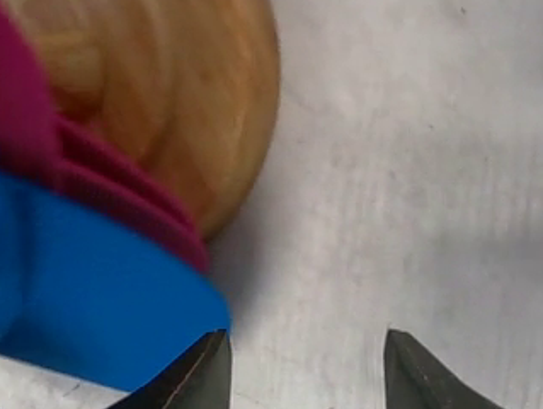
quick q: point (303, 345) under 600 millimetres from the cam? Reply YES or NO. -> YES
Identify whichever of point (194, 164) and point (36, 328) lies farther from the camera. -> Point (194, 164), I'd say.
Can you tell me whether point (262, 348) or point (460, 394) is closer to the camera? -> Point (460, 394) is closer.
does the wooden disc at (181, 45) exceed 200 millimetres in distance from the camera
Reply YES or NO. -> YES
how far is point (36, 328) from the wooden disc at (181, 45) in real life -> About 112 millimetres, straight-line.
